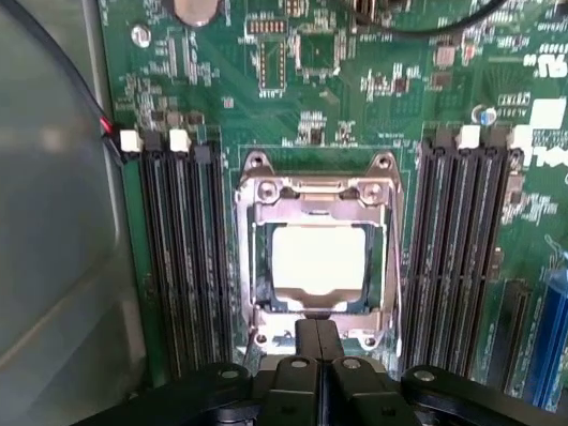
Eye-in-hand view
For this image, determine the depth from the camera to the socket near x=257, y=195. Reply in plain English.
In this image, the depth of the socket near x=257, y=195 is roughly 187 millimetres.

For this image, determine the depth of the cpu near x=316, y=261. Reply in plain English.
In this image, the depth of the cpu near x=316, y=261 is roughly 195 millimetres.

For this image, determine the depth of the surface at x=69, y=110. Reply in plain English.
In this image, the depth of the surface at x=69, y=110 is roughly 155 millimetres.

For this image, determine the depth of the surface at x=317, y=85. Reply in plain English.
In this image, the depth of the surface at x=317, y=85 is roughly 176 millimetres.

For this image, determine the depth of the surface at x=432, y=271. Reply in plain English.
In this image, the depth of the surface at x=432, y=271 is roughly 198 millimetres.

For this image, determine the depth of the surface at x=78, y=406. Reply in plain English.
In this image, the depth of the surface at x=78, y=406 is roughly 169 millimetres.

